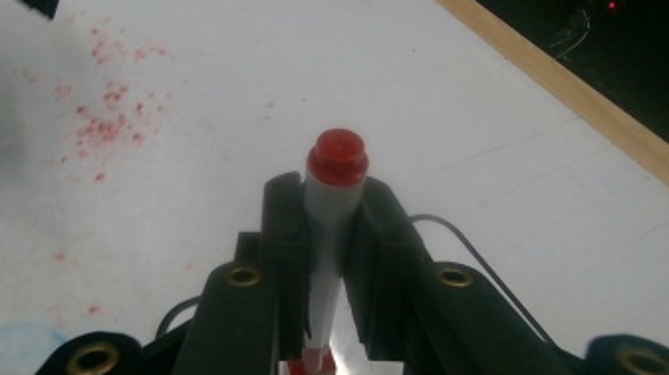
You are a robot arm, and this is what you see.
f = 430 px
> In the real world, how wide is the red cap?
0.4 in.
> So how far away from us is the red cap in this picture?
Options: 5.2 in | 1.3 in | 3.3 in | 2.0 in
3.3 in
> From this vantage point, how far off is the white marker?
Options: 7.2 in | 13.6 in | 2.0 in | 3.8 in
3.8 in
